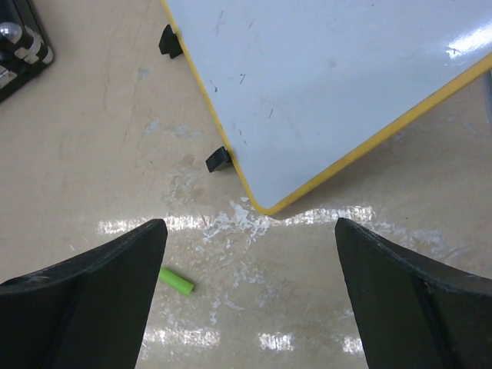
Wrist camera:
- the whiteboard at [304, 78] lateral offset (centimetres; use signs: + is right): 3.8
